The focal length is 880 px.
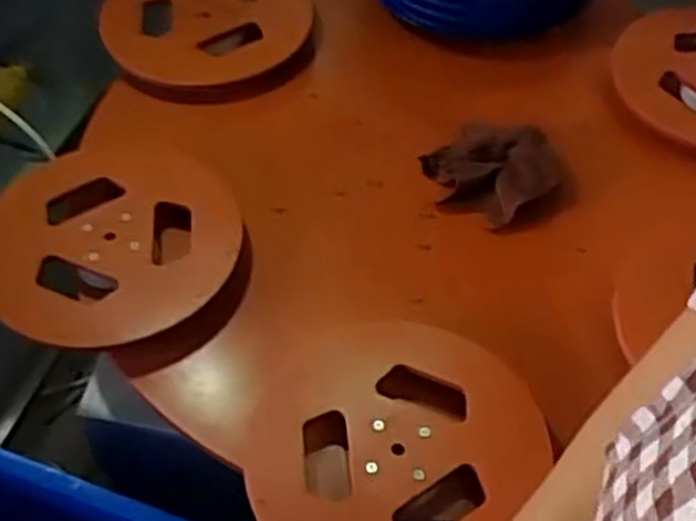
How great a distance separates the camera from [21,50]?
5.093 feet

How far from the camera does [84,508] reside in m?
0.847

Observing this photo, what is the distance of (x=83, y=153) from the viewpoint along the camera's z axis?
95.7 cm

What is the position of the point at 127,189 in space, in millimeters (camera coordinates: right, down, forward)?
(-231, -74, 941)

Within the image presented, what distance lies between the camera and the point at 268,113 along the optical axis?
1041mm

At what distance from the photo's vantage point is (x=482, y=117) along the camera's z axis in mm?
1016

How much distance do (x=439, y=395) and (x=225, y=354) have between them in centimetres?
21.8

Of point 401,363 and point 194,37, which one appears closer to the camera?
point 401,363

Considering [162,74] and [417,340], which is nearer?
[417,340]

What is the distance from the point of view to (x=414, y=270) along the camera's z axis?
0.945m

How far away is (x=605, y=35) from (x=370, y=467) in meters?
0.677

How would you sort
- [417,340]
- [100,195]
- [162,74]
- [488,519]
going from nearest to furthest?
[488,519], [417,340], [100,195], [162,74]

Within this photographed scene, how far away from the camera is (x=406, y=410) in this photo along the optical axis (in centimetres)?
80.7

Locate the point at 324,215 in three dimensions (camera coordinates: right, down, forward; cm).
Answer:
(-2.6, -5.0, 98.5)

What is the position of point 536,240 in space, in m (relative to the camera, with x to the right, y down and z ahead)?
(0.204, -0.022, 0.954)

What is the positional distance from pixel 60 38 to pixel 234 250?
31.12 inches

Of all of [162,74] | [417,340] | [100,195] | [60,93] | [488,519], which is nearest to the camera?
[488,519]

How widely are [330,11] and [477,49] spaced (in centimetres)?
19.1

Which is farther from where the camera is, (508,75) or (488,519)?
(508,75)

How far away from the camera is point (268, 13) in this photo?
1125 millimetres

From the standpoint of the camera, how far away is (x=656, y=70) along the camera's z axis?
104.9 centimetres

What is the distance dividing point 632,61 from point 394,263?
0.396 m

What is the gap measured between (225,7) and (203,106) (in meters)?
0.158
